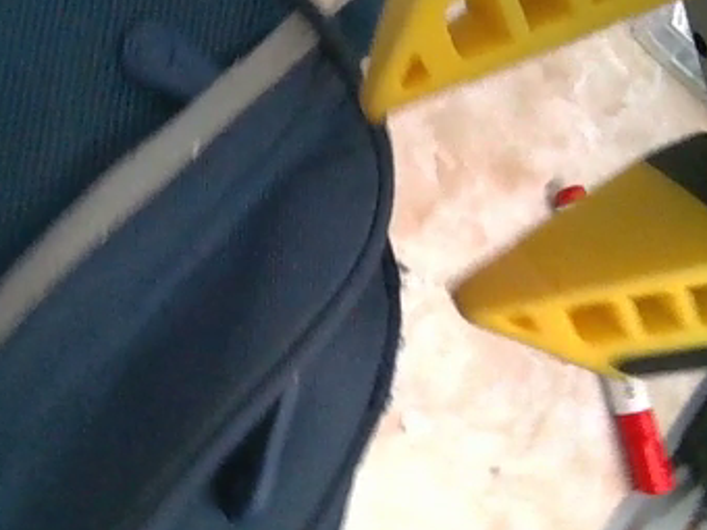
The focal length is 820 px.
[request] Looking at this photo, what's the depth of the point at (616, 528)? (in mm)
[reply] 383
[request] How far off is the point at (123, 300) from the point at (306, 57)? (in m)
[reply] 0.078
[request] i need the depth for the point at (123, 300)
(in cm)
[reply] 17.2
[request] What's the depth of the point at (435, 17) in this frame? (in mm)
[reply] 150
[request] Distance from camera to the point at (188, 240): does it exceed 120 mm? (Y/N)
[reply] Y
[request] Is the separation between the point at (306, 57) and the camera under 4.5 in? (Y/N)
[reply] N
